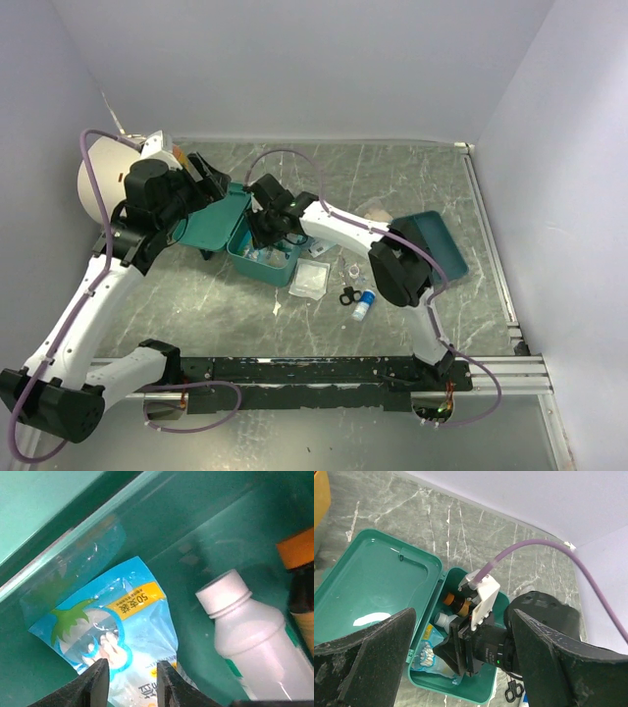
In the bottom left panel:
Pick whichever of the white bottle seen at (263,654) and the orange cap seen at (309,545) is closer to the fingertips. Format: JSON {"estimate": "white bottle"}
